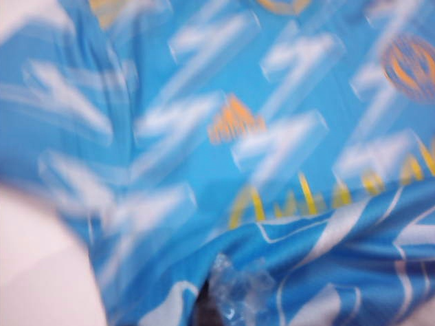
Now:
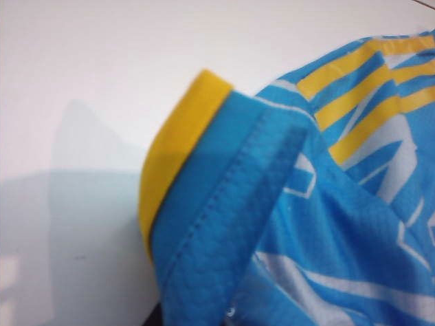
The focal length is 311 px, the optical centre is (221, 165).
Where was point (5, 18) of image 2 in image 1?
out of view
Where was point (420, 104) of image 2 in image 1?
out of view
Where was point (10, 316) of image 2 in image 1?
out of view
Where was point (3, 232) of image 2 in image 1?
out of view
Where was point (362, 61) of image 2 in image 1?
out of view
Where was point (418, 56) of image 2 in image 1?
out of view
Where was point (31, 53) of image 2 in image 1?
out of view
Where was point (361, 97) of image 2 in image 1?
out of view
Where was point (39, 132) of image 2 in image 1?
out of view
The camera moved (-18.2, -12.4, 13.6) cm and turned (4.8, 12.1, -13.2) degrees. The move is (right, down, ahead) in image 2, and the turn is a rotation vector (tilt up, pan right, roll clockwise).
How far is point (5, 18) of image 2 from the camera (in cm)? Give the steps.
Match in image 1: out of view, so can't triangulate
Depth ≈ 11.7 cm
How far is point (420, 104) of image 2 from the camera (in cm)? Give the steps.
Match in image 1: out of view, so can't triangulate
Depth ≈ 19.9 cm
